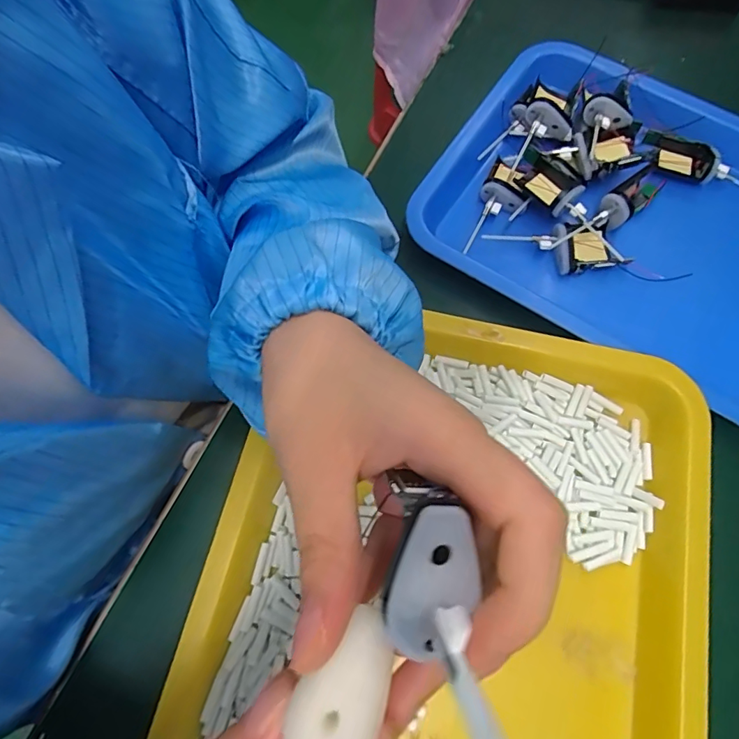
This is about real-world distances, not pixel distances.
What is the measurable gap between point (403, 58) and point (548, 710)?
3.705 feet

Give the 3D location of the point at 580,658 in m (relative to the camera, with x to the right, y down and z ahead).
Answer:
(0.118, 0.158, 0.271)

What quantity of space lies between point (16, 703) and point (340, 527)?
0.770ft

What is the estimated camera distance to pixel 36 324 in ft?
0.600

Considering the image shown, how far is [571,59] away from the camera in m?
0.369

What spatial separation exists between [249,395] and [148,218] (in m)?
0.085

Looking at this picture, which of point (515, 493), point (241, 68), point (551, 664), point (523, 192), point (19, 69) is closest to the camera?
point (515, 493)

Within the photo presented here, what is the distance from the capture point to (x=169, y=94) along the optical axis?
0.210m

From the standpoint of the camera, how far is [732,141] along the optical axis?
1.104 ft

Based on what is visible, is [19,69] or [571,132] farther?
[571,132]

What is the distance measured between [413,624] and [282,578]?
0.634 feet

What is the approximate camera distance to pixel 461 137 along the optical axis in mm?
361

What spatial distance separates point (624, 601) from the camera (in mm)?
276

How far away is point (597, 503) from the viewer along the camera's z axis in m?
0.285

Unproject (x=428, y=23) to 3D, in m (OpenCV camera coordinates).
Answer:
(0.113, -0.650, 0.867)

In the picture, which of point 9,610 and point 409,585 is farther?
point 9,610

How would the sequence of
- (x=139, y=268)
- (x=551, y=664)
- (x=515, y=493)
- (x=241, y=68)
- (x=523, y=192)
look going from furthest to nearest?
(x=523, y=192) > (x=551, y=664) > (x=241, y=68) > (x=139, y=268) > (x=515, y=493)

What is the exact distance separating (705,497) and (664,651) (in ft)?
0.285

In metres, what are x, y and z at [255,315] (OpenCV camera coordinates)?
(-0.040, -0.020, 0.180)

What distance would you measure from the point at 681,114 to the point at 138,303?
40.2cm

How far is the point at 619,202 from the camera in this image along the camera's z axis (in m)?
0.313

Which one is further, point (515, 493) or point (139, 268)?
point (139, 268)

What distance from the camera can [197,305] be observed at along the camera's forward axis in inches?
9.58
